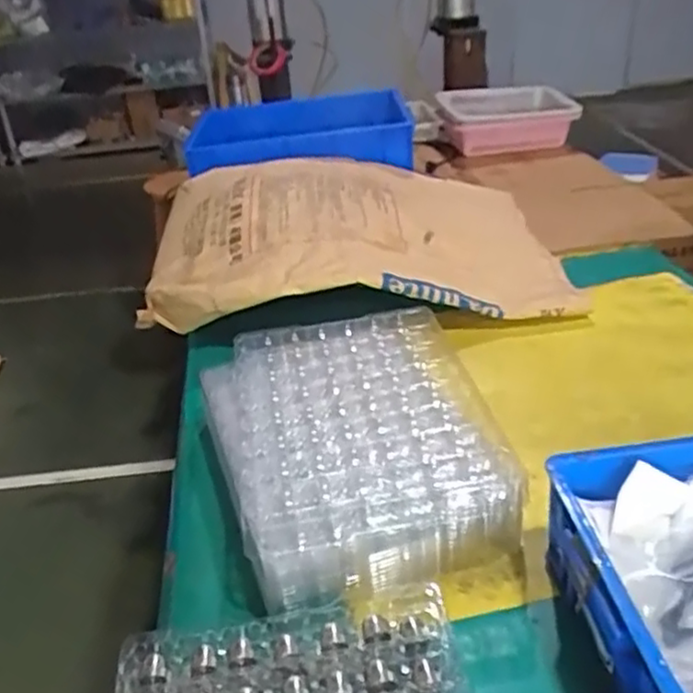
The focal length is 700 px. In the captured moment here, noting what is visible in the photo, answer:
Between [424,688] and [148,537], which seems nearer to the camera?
[424,688]

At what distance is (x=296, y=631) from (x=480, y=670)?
16.5 cm

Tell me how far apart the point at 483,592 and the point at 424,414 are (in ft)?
0.599

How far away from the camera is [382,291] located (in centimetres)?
100.3

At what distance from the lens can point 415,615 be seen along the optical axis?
1.845 feet

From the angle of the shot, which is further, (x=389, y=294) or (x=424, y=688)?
(x=389, y=294)

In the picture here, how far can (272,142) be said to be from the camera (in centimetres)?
155.1

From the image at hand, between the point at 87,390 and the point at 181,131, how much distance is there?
96.2 centimetres

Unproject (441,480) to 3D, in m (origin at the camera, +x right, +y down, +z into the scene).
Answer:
(0.089, 0.125, 0.654)

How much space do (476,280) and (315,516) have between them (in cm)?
58.2

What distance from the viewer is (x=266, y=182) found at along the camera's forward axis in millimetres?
1271

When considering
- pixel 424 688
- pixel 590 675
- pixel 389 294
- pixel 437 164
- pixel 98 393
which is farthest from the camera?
pixel 98 393

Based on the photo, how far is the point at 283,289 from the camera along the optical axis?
94.1cm

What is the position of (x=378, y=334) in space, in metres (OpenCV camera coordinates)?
(0.040, -0.016, 0.890)

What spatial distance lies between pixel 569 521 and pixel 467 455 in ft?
0.427

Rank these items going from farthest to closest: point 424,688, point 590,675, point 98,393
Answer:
point 98,393 > point 590,675 > point 424,688

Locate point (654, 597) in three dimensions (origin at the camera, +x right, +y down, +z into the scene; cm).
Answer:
(24.4, 19.9, 55.3)

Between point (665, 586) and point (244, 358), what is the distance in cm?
52.2

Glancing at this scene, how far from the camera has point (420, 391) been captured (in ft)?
2.526

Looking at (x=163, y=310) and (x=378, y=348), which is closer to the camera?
(x=378, y=348)

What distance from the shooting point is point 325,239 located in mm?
1067

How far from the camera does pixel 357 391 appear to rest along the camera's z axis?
791mm

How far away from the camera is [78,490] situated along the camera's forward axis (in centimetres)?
186.7
